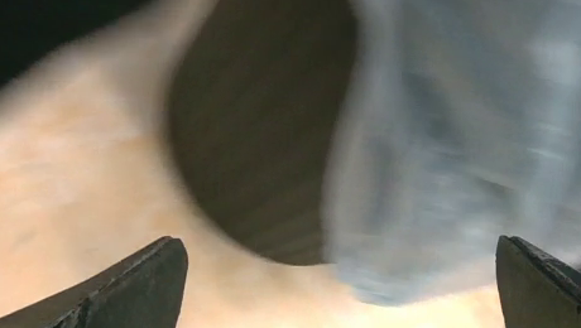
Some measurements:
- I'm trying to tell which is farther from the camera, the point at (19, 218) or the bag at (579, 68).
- the point at (19, 218)
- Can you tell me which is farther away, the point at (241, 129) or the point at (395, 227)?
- the point at (241, 129)
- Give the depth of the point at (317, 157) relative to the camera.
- approx. 22.9 cm
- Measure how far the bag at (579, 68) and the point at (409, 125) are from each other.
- approx. 5.6 cm
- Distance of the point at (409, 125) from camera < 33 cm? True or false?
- true
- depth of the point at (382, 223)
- approx. 21.0 cm
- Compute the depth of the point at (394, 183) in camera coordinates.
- approx. 19.2 cm
